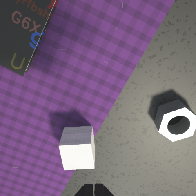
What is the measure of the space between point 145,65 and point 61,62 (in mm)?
74

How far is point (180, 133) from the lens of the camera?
0.584 ft

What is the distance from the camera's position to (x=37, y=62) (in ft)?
0.547

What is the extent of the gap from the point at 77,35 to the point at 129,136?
0.114 m

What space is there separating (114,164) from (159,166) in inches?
2.00

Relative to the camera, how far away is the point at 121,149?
0.207m

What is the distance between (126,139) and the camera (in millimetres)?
201

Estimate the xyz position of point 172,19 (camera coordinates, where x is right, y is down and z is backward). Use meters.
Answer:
(0.059, -0.062, -0.152)

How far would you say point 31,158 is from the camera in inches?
8.40

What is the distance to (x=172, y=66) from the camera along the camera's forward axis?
16.8 cm

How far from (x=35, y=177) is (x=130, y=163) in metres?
0.115

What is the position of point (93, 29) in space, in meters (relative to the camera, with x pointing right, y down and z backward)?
(-0.004, -0.056, -0.155)

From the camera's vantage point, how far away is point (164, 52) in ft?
0.535

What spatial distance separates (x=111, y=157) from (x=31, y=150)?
9.0 centimetres

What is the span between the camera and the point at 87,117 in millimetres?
190

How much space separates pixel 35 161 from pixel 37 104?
0.243 feet

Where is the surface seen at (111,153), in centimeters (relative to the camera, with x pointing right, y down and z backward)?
(1.5, 6.1, -20.9)

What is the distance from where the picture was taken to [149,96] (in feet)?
0.591
